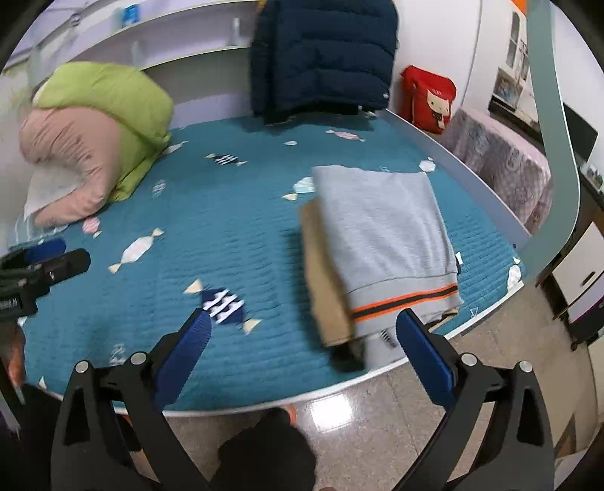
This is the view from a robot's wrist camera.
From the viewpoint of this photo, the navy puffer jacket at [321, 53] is 0.658m away.
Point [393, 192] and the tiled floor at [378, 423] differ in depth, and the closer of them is point [393, 192].
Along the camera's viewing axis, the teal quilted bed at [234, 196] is 0.627m out.
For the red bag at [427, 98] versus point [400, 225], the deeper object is the red bag at [427, 98].
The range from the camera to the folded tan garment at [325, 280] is 0.337m.
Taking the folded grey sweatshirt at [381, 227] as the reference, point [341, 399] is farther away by 0.348m.
